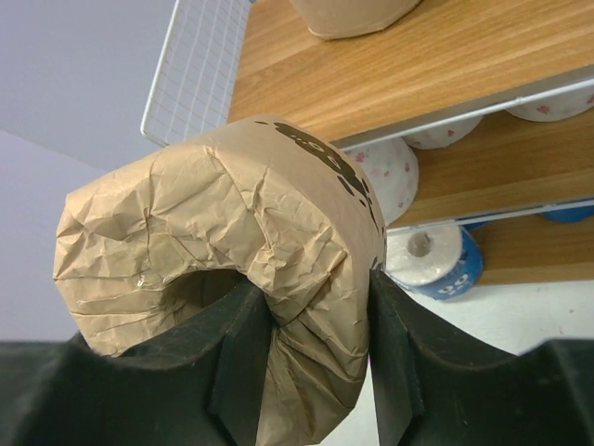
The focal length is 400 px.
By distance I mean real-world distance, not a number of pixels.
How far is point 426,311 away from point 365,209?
49 mm

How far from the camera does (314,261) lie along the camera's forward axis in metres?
0.112

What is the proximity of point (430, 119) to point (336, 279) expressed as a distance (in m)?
0.154

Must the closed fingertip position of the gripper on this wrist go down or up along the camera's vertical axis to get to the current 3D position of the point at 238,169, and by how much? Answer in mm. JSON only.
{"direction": "up", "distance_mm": 33}

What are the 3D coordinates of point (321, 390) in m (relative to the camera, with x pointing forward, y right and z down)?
(0.120, 0.008, 0.050)

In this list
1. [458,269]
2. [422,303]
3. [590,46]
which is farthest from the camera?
[422,303]

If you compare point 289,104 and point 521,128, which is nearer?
point 289,104

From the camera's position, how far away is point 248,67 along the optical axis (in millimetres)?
354

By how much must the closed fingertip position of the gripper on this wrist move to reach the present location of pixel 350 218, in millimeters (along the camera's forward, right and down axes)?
(-28, 8, -19)

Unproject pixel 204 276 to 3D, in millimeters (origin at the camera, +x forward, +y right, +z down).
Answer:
(142, -32, 18)

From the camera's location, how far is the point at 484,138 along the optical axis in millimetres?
369

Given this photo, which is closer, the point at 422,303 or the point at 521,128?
the point at 521,128

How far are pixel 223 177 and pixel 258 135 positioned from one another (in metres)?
0.023

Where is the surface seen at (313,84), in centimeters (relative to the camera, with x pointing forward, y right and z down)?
(29.4, 1.2, -10.1)

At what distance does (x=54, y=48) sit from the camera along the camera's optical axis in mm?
645

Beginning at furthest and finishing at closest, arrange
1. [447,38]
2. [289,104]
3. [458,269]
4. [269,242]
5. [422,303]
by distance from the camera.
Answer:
[422,303] > [458,269] > [289,104] > [447,38] > [269,242]

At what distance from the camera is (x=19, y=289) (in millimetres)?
765

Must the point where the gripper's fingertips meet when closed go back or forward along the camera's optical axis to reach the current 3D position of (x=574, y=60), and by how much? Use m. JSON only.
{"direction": "forward", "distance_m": 0.033}

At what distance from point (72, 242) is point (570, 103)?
1.180ft

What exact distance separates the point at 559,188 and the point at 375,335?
0.949 ft

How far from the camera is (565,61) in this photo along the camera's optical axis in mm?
186

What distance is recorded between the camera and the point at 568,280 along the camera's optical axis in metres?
0.492

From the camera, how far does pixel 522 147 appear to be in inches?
13.56

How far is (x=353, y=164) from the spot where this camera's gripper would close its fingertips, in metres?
0.044

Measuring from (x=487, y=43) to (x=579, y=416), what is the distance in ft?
0.772

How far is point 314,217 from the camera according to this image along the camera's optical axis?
11.0cm

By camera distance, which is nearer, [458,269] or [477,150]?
[477,150]
